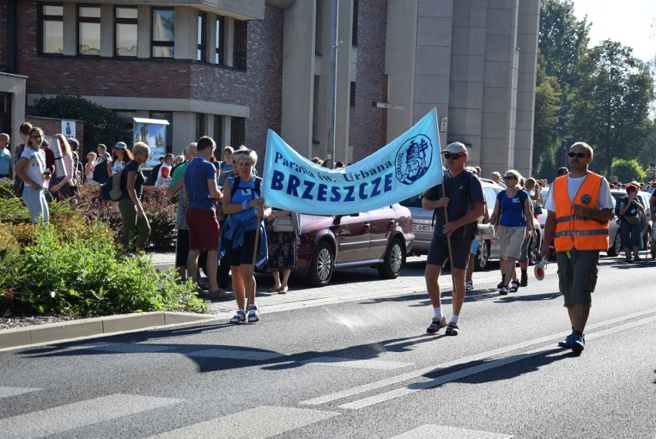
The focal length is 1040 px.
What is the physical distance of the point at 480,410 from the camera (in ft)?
23.0

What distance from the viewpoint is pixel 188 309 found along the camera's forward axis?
11805 mm

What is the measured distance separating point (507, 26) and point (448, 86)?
7.95 meters

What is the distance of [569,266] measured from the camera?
32.4 ft

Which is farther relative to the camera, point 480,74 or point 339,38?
point 480,74

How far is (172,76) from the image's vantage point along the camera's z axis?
1277 inches

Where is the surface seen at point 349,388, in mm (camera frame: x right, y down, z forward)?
(156, 1245, 7668)

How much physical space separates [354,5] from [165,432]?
3835 centimetres

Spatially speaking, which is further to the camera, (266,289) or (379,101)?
(379,101)

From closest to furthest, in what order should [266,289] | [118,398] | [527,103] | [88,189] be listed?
1. [118,398]
2. [266,289]
3. [88,189]
4. [527,103]

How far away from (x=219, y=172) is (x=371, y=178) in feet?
11.9

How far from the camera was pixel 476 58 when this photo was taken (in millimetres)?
53625

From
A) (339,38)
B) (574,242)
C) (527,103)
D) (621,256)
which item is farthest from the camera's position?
(527,103)

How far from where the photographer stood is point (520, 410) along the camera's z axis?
7047 millimetres

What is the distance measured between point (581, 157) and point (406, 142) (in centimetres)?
262

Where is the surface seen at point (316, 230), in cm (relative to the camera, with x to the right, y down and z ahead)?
(-17, 16, 1516)

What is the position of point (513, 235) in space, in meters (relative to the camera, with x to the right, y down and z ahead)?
(2.83, 0.24, 15.93)

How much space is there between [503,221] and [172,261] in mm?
5221

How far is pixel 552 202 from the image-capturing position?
10.1 m

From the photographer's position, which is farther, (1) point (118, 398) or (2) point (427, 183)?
(2) point (427, 183)

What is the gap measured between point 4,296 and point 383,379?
13.4ft

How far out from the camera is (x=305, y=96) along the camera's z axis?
37156mm

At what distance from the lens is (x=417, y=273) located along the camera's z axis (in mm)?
19047
